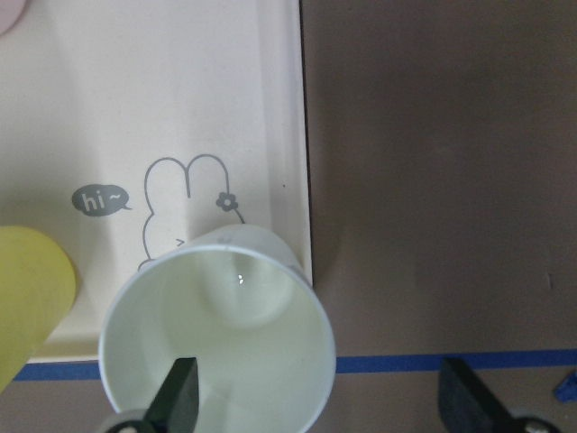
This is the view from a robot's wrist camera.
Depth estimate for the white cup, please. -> 22.0 cm
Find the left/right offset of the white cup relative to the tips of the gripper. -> 4.5 cm left
